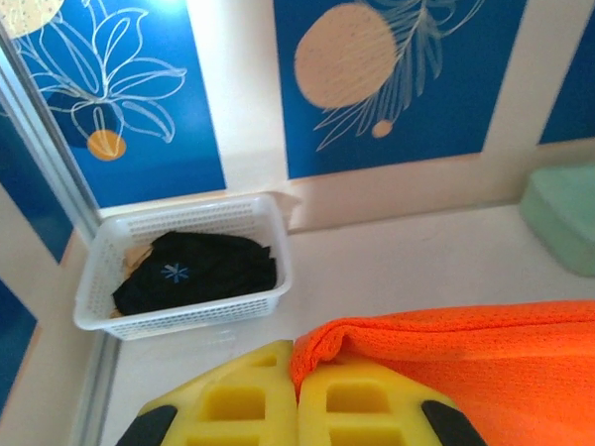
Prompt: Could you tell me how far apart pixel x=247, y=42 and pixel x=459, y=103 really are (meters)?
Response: 0.411 meters

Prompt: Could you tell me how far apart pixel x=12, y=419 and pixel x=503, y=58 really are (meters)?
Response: 0.922 meters

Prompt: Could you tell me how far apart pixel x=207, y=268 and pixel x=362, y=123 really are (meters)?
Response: 0.394 meters

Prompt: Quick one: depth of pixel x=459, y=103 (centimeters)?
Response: 73.2 centimeters

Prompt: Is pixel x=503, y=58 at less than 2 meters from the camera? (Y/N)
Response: Y

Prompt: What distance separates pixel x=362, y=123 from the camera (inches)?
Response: 28.6 inches

